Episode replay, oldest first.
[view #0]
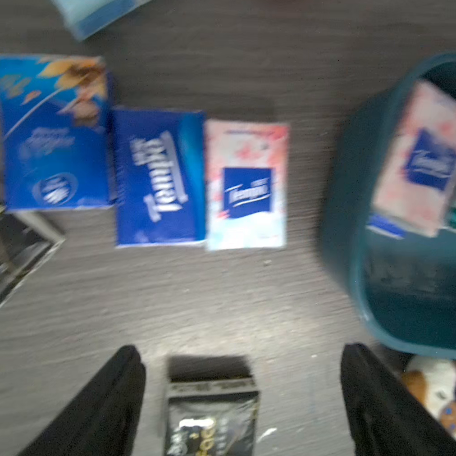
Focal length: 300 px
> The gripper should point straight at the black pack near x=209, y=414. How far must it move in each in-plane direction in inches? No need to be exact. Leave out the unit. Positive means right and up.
[-1, -5]
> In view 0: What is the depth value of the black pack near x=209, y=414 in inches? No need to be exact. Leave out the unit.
8
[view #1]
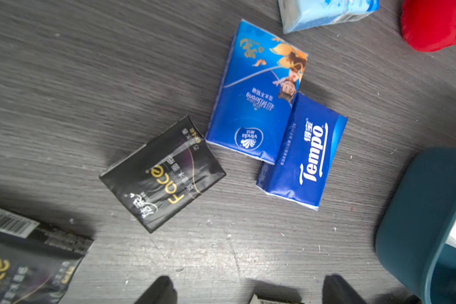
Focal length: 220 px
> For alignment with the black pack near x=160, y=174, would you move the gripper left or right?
left
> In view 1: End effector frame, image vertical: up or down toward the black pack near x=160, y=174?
up
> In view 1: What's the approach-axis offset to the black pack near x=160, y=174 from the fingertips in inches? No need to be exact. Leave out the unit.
2
